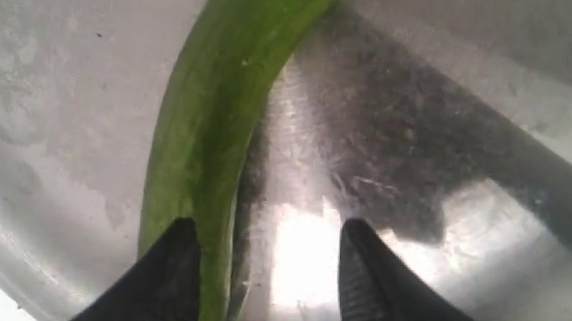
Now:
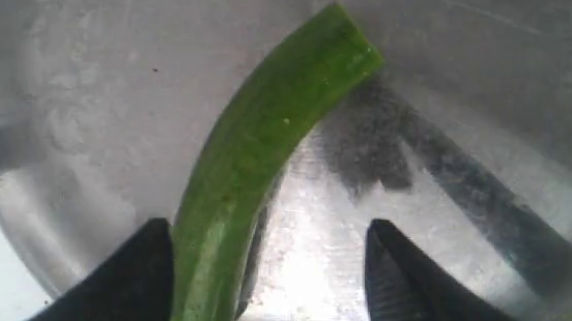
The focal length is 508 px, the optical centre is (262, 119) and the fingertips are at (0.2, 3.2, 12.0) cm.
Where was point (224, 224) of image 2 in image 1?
[192, 197]
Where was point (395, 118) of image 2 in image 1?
[381, 48]
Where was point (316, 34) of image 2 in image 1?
out of view
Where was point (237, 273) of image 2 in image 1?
[222, 253]
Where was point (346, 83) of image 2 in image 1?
[309, 7]
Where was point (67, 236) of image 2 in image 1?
[33, 236]
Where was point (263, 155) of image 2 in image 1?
[224, 111]
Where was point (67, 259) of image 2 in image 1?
[35, 261]
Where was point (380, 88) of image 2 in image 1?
[358, 14]
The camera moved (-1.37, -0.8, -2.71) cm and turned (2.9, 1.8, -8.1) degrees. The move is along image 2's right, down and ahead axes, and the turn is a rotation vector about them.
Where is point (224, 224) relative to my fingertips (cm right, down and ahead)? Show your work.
In image 1: (192, 197)
Lens distortion: small
Without the rotation = (192, 197) rotated by (-2.9, -1.8, 8.1) degrees = (163, 212)
Disparity in x = 163 - 224 = -61 px
Pixels from centre = 163 - 262 = -99 px
Depth = (focal length × move right - pixels from centre × move ahead) / disparity = (508 × (-1.37) - (-99) × (-2.71)) / (-61) = (-695.96 - 268.29) / (-61) = -964.25 / (-61) = 15.8 cm
Right of the camera = (x - centre x) × depth / focal length = (224 - 262) × 15.8 / 508 = -1.2 cm
Down from the camera = (y - centre y) × depth / focal length = (224 - 119) × 15.8 / 508 = 3.3 cm
Offset = (right, down, depth) - fingertips = (-1.2, 3.3, 15.8) - (0.2, 3.2, 12.0) = (-1.4, 0.1, 3.8) cm
Between the fingers? no
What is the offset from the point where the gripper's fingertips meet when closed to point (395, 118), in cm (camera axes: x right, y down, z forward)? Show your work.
In image 1: (381, 48)
Lens distortion: small
Without the rotation = (381, 48) rotated by (-2.9, -1.8, 8.1) degrees = (371, 90)
Disparity in y = 90 - 118 = -28 px
Pixels from centre = 90 - 119 = -29 px
Depth = (focal length × move down - pixels from centre × move ahead) / disparity = (508 × (-0.8) - (-29) × (-2.71)) / (-28) = (-406.4 - 78.59) / (-28) = -484.99 / (-28) = 17.3 cm
Right of the camera = (x - centre x) × depth / focal length = (395 - 262) × 17.3 / 508 = 4.5 cm
Down from the camera = (y - centre y) × depth / focal length = (118 - 119) × 17.3 / 508 = 0.0 cm
Offset = (right, down, depth) - fingertips = (4.5, 0.0, 17.3) - (0.2, 3.2, 12.0) = (4.3, -3.2, 5.3) cm
Between the fingers? no
